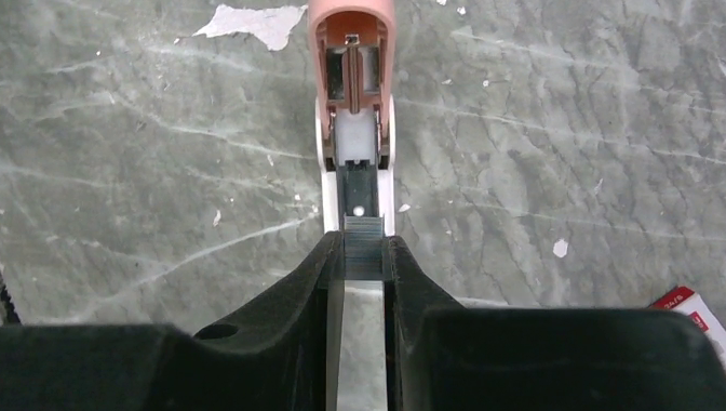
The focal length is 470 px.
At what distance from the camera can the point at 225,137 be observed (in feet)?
0.600

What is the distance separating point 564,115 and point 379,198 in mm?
83

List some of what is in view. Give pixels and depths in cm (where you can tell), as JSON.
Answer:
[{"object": "thin grey staple strip", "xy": [365, 240], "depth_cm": 15.4}, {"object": "salmon-pink mini stapler", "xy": [351, 26], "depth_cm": 11.7}, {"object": "red-and-white cardboard staple box", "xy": [701, 319]}]

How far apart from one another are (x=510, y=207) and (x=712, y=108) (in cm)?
9.2

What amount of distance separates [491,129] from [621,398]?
0.163 metres

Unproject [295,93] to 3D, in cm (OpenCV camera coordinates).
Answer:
(-2.6, -4.3, 18.0)

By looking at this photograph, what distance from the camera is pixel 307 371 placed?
7.3 centimetres

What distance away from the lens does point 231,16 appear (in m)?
0.174

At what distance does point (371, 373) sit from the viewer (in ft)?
0.671

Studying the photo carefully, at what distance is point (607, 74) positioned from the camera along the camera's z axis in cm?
17.9

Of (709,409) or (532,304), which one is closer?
(709,409)

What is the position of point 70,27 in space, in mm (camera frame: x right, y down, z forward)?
(-108, -66, 174)

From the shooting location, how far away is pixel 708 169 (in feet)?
0.617

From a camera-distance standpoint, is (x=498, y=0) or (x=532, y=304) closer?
(x=498, y=0)

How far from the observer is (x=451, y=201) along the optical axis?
0.189 meters

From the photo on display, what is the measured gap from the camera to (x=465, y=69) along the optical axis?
0.586 ft

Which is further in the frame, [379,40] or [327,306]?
[379,40]

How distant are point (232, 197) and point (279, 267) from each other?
3.4 cm
